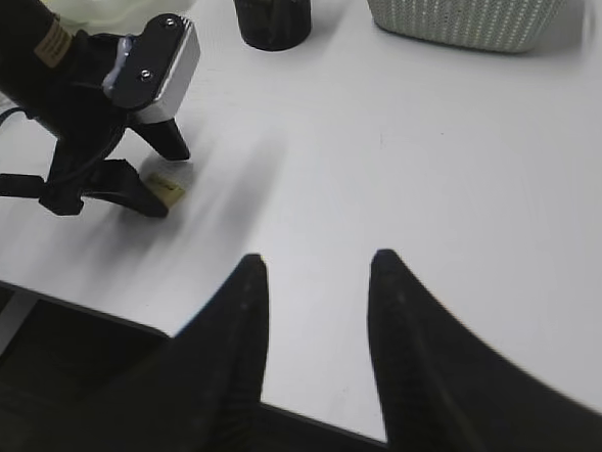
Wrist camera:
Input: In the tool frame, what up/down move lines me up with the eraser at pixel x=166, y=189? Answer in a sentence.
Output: For the arm to point straight at the eraser at pixel x=166, y=189, its up/down shift in the tool frame is 9.5 centimeters down.
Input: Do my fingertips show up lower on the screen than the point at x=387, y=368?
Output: No.
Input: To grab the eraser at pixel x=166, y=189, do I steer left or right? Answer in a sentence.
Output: Compared with the jaws, the eraser at pixel x=166, y=189 is off to the left.
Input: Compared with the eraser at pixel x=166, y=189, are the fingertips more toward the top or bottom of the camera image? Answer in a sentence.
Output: The fingertips are nearer the bottom of the camera image than the eraser at pixel x=166, y=189.
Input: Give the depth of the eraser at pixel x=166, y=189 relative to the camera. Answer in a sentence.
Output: Measured from the camera, the eraser at pixel x=166, y=189 is 40.3 centimeters away.
